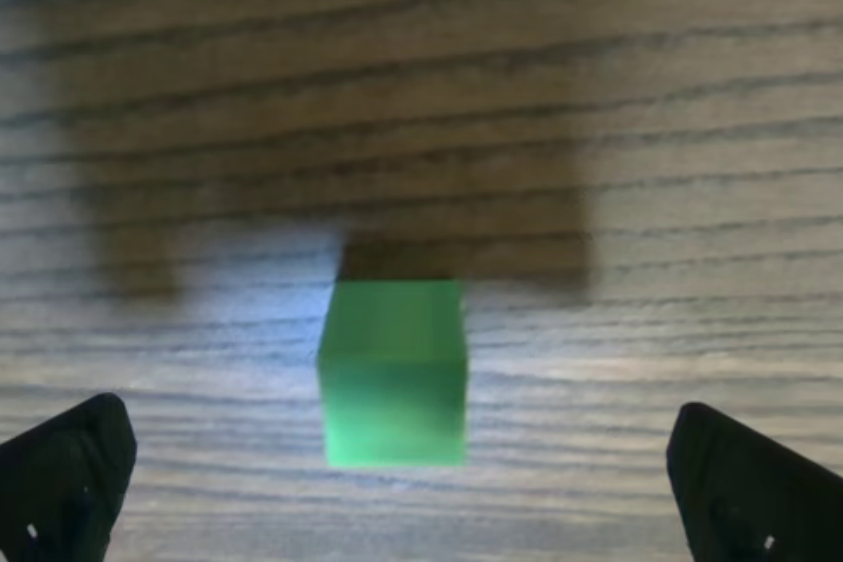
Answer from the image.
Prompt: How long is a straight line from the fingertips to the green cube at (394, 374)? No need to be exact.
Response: approx. 9 millimetres

